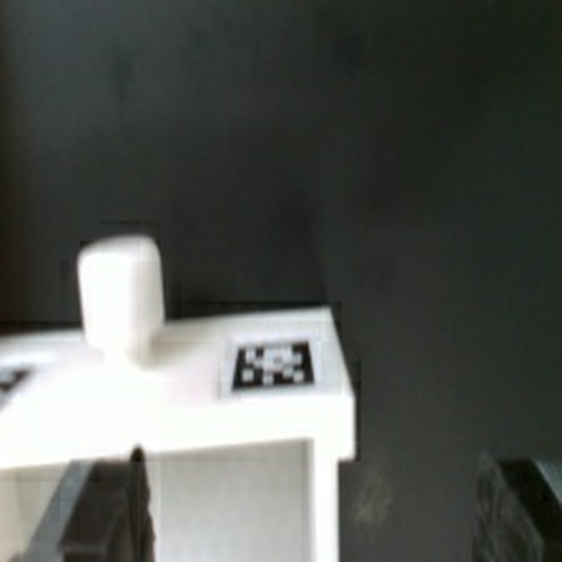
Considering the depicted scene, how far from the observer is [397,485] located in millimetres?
136

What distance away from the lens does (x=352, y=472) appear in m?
0.135

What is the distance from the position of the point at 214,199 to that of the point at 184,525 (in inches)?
2.52

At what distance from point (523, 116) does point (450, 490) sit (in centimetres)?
7.2

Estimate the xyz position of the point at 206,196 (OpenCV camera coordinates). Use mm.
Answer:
(-24, -14, 121)

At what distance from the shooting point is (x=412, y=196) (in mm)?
122

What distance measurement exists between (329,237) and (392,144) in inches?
0.96

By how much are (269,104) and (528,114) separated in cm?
7.7

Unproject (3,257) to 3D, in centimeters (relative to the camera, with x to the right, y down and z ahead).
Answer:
(-8.7, -0.3, 12.3)

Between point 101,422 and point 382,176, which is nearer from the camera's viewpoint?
point 101,422

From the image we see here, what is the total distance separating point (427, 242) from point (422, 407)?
3.2 cm

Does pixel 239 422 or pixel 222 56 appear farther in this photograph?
pixel 222 56

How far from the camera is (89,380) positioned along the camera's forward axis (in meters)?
0.103

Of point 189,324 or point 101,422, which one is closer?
point 101,422

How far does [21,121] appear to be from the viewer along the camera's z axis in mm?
117

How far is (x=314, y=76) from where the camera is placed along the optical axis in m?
0.116

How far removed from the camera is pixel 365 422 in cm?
13.3

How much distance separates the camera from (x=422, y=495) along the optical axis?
13.7cm

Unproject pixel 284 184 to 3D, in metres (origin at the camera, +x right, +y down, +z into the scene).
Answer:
(0.000, -0.016, 0.121)

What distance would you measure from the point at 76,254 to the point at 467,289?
0.123 meters

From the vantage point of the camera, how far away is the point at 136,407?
90mm
